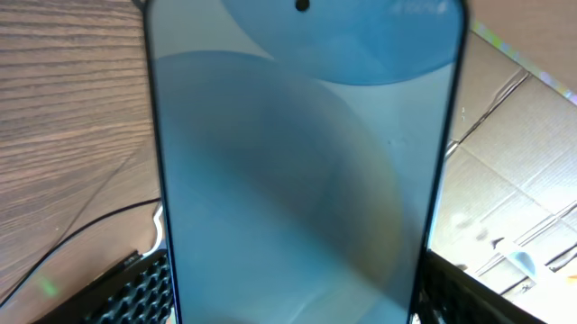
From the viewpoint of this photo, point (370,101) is 69 millimetres away.
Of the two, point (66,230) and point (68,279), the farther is point (68,279).
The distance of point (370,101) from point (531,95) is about 835 millimetres.
